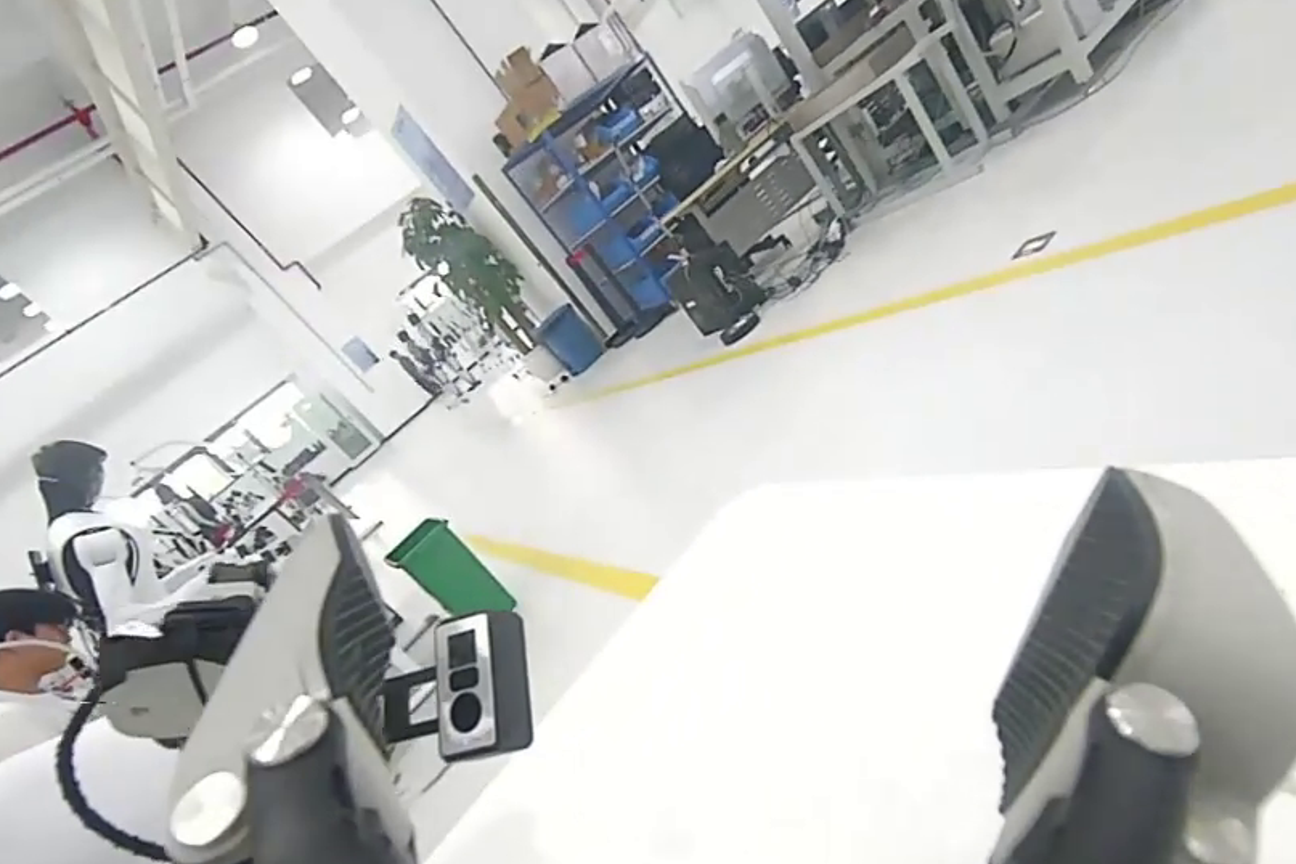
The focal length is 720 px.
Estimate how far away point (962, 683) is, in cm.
38.4
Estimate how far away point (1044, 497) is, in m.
0.456
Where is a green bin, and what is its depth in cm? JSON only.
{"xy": [427, 554], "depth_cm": 275.6}
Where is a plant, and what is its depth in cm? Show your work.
Location: (442, 241)
Edge pixels: (404, 207), (531, 326)
Span in pixels = √((531 - 404)² + (326 - 207)²) = 174 px
Real span ≈ 140.1 cm
Distance = focal length × real span / span in pixels = 720 × 140.1 / 174 = 579.7 cm
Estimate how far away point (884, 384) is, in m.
2.412
